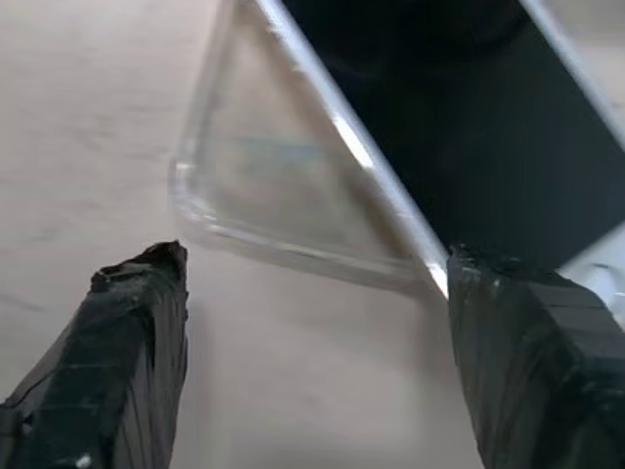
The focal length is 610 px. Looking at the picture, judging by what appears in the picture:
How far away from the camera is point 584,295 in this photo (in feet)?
0.262

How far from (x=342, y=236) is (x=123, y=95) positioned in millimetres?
56

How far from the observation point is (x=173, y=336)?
9.3 centimetres

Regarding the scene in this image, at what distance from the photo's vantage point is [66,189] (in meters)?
0.120

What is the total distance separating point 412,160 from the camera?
120 millimetres

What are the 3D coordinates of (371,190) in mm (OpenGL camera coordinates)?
(13, 10, -135)

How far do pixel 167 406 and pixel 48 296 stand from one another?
0.045 metres

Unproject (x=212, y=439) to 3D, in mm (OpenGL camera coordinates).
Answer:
(-19, -39, -115)

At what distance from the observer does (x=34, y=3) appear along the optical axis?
12.5 centimetres

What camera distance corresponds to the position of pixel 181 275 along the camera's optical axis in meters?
0.103

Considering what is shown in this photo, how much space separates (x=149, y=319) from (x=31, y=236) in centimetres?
5.8

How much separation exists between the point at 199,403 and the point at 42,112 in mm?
68

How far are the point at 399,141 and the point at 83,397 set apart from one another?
8.0 cm

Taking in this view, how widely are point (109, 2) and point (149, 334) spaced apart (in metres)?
0.089

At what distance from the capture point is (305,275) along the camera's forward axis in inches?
5.02

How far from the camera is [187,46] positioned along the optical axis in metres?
0.131

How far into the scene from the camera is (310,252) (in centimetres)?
12.9

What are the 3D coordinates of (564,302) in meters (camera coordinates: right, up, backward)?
(0.031, -0.008, -0.078)
